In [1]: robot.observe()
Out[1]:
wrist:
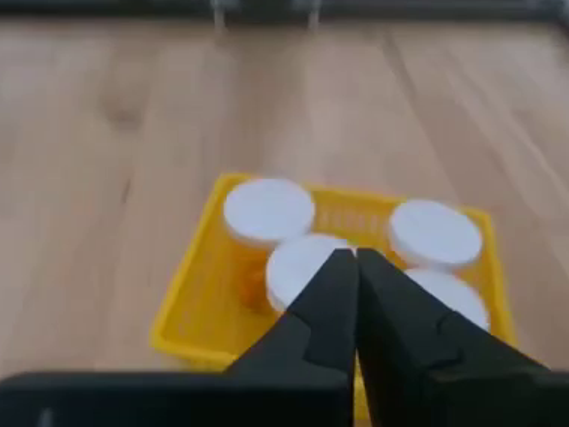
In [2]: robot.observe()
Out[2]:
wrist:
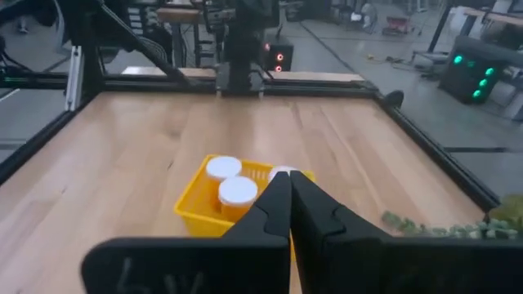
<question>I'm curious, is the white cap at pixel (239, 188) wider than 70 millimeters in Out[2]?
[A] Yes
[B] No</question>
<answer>[B]</answer>
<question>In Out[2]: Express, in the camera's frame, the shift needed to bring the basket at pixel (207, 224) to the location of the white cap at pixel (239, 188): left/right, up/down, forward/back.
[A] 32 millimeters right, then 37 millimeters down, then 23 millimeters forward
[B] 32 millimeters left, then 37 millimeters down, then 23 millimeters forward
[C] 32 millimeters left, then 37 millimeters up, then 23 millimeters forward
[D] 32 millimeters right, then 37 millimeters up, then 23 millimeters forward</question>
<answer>[D]</answer>
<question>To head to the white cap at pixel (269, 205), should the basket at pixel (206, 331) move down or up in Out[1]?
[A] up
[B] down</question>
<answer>[A]</answer>
